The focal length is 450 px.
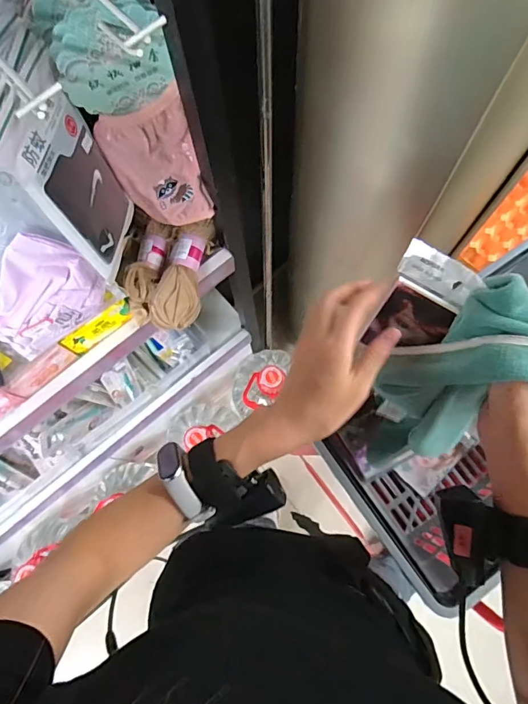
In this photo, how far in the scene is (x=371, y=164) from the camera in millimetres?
675

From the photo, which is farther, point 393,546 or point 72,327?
point 72,327

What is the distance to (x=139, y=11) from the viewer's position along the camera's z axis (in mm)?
408

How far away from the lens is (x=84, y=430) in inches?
36.89

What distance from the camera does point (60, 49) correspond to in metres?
0.415

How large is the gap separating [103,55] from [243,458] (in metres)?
0.398

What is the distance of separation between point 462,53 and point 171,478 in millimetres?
548

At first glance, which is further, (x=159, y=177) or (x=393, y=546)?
(x=159, y=177)

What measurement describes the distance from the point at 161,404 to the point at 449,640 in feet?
2.337

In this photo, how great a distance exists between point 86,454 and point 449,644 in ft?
2.585

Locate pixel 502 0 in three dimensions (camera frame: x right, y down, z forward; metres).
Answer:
(0.242, -0.357, 0.462)

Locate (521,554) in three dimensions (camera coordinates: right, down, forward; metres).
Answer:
(0.187, 0.147, 0.329)

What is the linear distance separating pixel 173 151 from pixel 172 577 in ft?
1.586

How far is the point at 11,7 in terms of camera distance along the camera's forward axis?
1.400 feet

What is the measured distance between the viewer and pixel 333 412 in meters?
0.347

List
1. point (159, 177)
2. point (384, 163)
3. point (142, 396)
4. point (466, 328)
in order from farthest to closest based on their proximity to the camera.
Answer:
point (142, 396), point (384, 163), point (159, 177), point (466, 328)

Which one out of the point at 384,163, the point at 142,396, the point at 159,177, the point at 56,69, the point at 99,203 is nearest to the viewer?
the point at 56,69

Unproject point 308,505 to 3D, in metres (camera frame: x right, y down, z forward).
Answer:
(0.121, 0.415, 1.232)

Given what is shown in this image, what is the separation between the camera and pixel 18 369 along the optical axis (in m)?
0.595

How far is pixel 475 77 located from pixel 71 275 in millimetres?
517

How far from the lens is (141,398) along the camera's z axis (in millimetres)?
981

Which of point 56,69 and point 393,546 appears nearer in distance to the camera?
point 56,69

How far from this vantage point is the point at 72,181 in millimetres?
454
